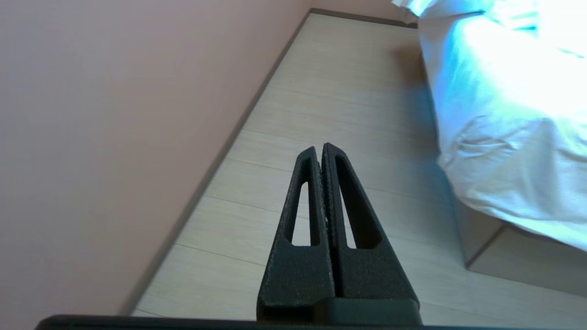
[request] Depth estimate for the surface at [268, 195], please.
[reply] 103.0cm
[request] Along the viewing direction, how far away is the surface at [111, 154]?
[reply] 55.8cm
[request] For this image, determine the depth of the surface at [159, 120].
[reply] 68.7cm
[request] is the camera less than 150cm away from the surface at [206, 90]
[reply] yep
